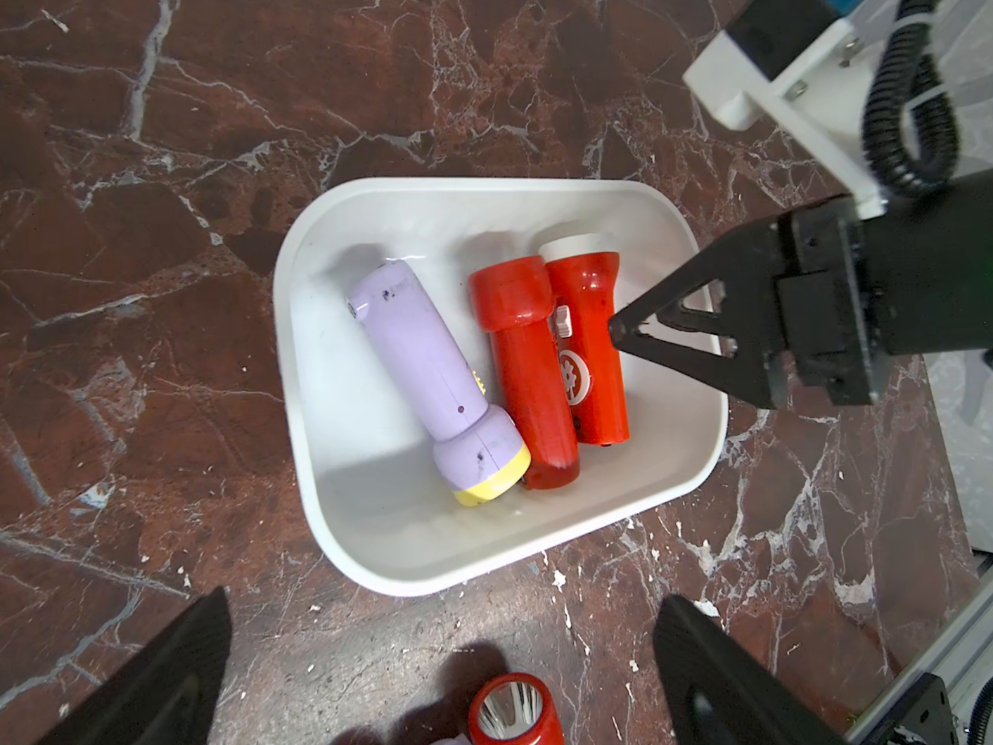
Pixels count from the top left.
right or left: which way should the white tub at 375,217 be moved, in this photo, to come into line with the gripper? Right
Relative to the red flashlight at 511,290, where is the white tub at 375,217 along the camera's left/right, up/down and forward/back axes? Left 68mm, up 29mm and back 30mm
